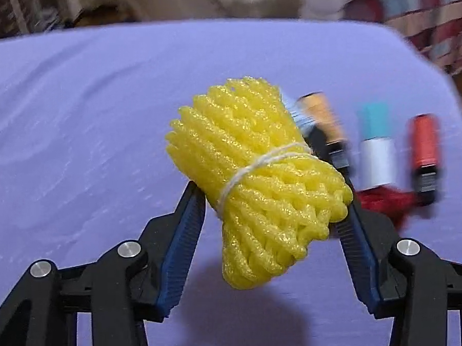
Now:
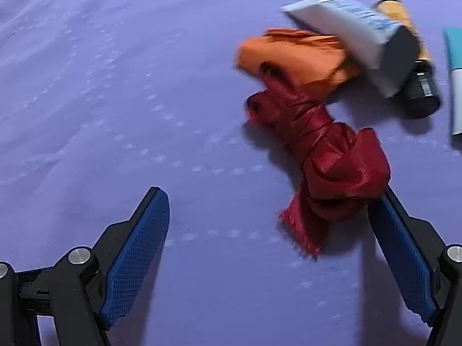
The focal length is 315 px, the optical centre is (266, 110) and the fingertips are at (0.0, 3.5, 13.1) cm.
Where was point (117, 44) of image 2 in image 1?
[106, 146]
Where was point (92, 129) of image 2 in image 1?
[100, 216]
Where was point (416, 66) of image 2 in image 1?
[331, 147]
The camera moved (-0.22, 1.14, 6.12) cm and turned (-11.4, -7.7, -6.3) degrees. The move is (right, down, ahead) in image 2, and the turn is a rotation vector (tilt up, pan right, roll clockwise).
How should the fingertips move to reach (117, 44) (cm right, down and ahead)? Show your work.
Match in image 1: (106, 146)
Lens distortion: too large to triangulate
Estimated depth: about 17.4 cm
Right of the camera: about -9.2 cm
Down from the camera: about -4.0 cm
From the fingertips = (right, down, depth) - fingertips = (-9.2, -4.0, 17.4) - (0.0, 3.5, 13.1) = (-9.2, -7.5, 4.3) cm
Would the fingertips close on that exact spot? no
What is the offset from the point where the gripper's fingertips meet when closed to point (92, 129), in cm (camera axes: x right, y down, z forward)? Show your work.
Match in image 1: (100, 216)
Lens distortion: too large to triangulate
Estimated depth: about 13.8 cm
Right of the camera: about -8.6 cm
Down from the camera: about 1.0 cm
From the fingertips = (right, down, depth) - fingertips = (-8.6, 1.0, 13.8) - (0.0, 3.5, 13.1) = (-8.6, -2.5, 0.7) cm
Would the fingertips close on that exact spot? no
